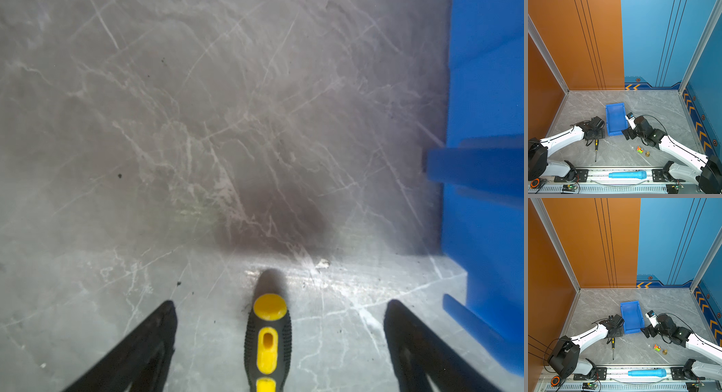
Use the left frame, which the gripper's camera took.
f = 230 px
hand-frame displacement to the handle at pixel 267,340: 0.7 cm to the left, 3.3 cm down, 1.0 cm forward.
